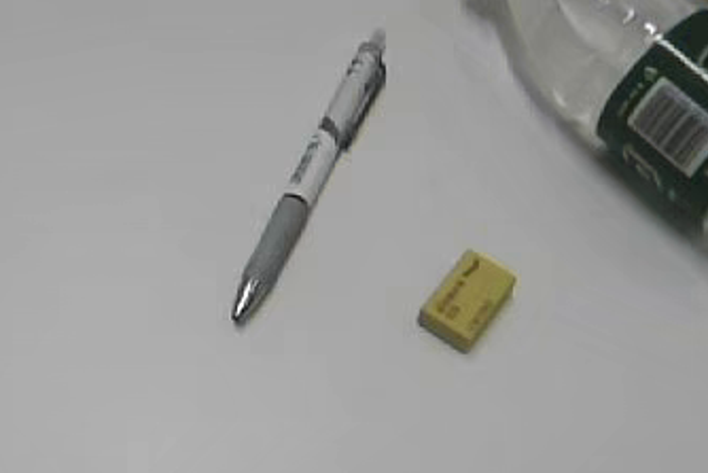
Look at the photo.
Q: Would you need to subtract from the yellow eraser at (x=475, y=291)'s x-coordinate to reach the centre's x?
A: yes
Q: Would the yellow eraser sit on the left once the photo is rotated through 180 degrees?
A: yes
